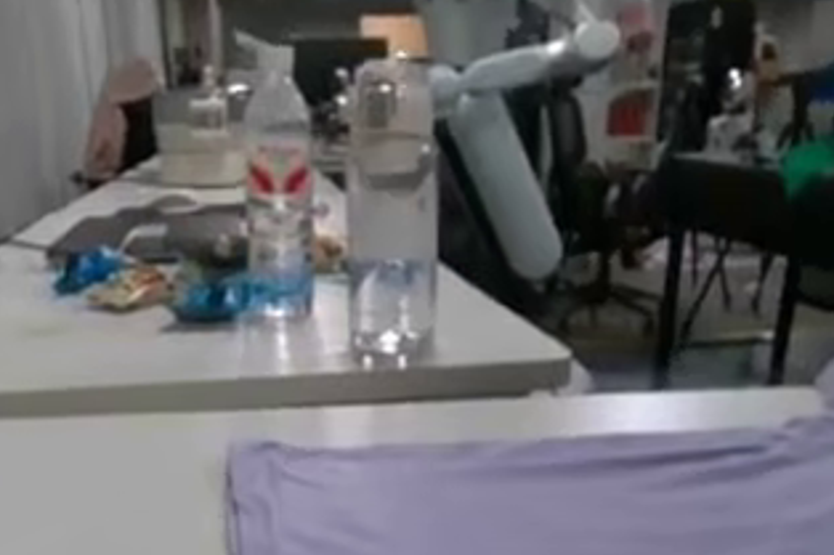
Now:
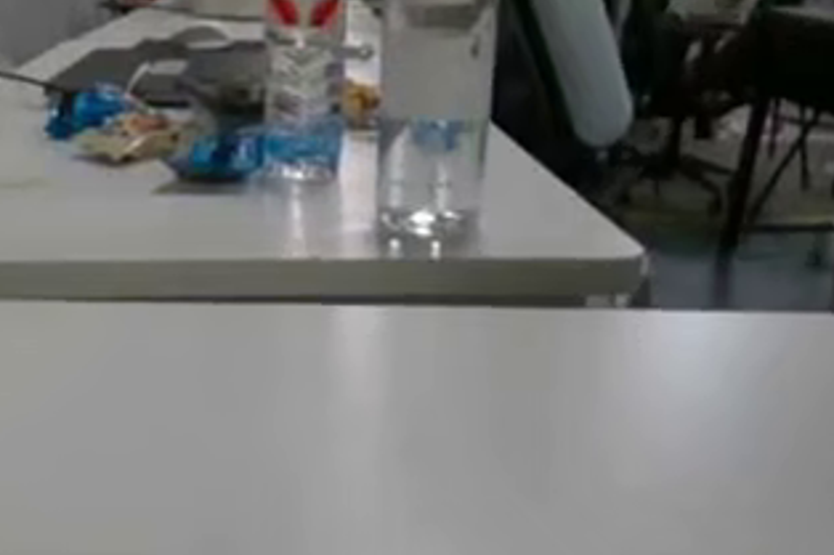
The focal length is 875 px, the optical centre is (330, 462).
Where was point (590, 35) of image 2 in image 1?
[518, 186]
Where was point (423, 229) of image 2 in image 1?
[390, 347]
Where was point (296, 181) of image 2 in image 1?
[278, 317]
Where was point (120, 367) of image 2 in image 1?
[161, 460]
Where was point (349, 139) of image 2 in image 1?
[319, 281]
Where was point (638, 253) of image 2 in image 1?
[568, 355]
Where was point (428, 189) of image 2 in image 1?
[392, 316]
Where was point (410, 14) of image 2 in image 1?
[368, 180]
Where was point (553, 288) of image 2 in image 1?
[500, 387]
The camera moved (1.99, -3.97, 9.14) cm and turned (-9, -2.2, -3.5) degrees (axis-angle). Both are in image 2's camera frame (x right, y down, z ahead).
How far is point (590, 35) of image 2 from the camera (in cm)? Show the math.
Same point in image 1: (518, 186)
Lens distortion: small
Without the rotation = (518, 186) rotated by (9, 2.2, 3.5) degrees = (589, 36)
Disparity in x = 589 - 590 = -1 px, too small to triangulate
Estimated depth ≈ 187.0 cm
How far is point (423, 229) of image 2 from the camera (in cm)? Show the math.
Same point in image 1: (390, 347)
Lens distortion: small
Without the rotation = (390, 347) rotated by (9, 2.2, 3.5) degrees = (438, 208)
Disparity in y = 208 - 229 = -21 px
Pixels from centre = 208 - 462 = -254 px
Depth = (focal length · move down - pixels from centre · move ahead) / disparity = (875 · (-3.97) - (-254) · 9.14) / (-21) = (-3473.75 - (-2321.56)) / (-21) = -1152.19 / (-21) = 54.9 cm
